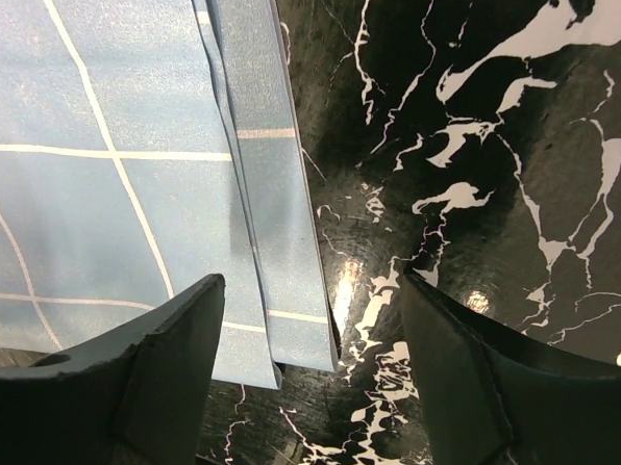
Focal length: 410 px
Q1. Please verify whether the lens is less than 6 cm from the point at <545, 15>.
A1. No

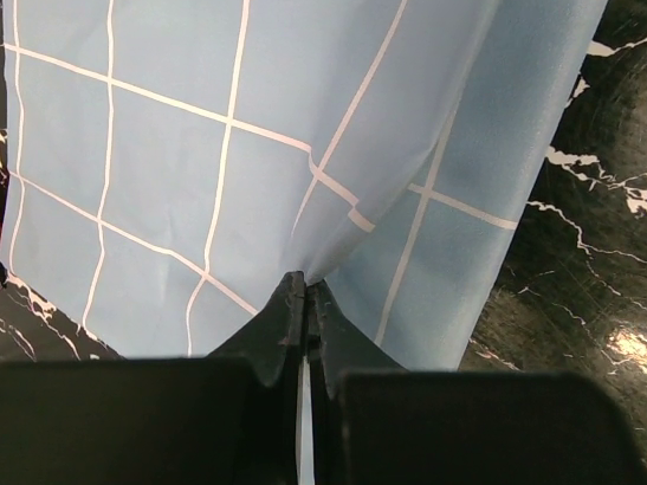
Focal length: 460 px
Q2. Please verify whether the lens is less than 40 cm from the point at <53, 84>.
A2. Yes

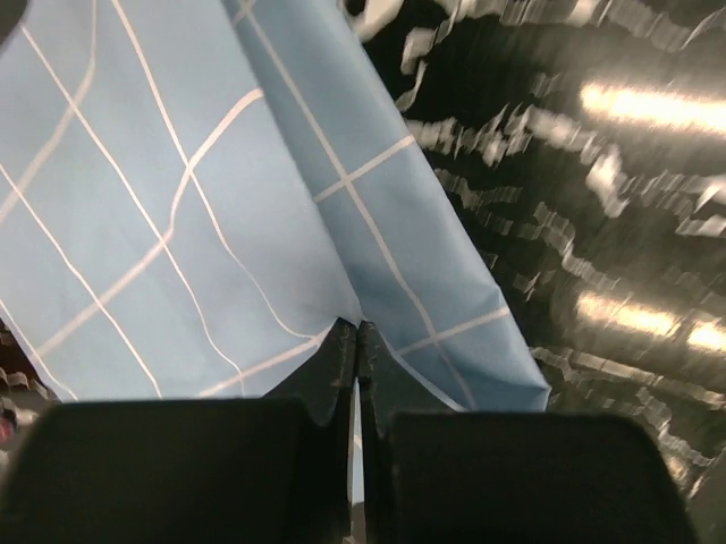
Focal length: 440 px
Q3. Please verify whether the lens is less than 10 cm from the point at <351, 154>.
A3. No

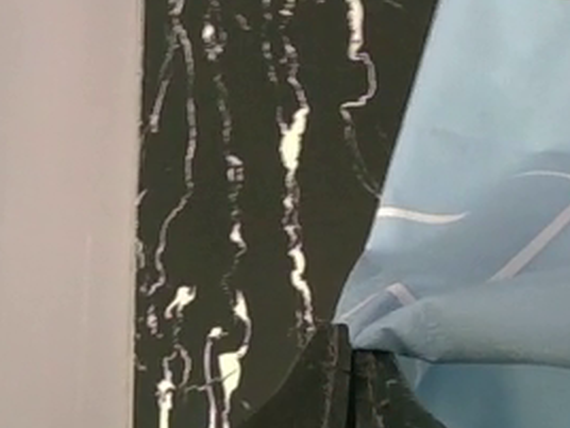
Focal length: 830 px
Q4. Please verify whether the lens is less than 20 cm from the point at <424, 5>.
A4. No

